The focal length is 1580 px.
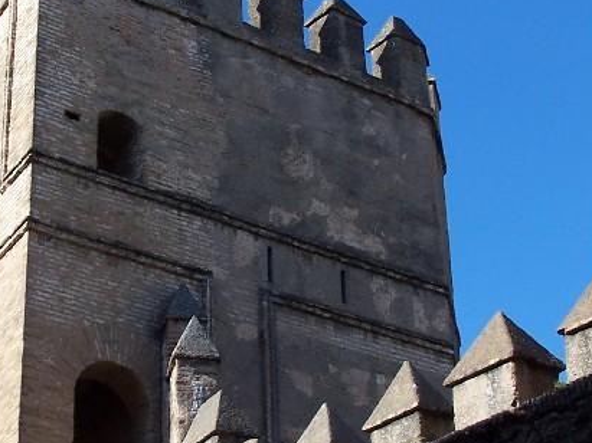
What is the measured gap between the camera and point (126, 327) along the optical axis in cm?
1344

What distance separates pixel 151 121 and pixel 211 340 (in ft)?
7.88

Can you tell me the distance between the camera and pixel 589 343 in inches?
331

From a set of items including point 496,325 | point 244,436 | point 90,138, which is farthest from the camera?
point 90,138

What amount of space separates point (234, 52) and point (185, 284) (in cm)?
290

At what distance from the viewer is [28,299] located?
12.9 meters

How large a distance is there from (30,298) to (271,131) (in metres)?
3.66

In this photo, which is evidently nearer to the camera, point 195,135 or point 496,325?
point 496,325

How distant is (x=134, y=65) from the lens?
14.9 meters

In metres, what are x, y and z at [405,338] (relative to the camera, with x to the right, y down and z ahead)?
(1.06, 1.14, 15.46)

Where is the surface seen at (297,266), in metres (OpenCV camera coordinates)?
(0.01, 0.43, 15.04)

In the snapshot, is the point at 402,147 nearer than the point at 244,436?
No

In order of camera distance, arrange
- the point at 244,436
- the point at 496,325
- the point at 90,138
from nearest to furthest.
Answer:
the point at 496,325, the point at 244,436, the point at 90,138

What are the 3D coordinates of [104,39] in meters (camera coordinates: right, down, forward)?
(-1.80, -1.71, 14.80)

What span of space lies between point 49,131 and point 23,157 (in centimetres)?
37

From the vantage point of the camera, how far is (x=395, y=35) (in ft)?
57.8

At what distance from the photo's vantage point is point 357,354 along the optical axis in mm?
15032

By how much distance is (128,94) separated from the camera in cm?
1472

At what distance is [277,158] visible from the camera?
15.5m

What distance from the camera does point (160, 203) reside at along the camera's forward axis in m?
14.3

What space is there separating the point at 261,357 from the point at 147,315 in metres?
1.21

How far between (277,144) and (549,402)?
8.33 metres
